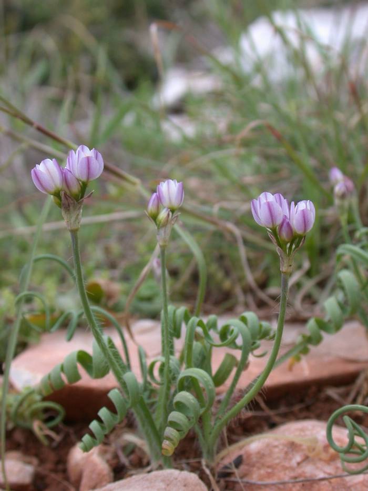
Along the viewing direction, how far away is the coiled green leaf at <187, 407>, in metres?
0.291 metres

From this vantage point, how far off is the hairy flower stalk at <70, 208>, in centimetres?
26.6 centimetres

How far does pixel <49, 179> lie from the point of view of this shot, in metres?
0.263 metres

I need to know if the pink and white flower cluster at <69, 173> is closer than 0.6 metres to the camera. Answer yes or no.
yes

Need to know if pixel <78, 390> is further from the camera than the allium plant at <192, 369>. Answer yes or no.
yes

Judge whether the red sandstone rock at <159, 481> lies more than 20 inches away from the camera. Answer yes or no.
no

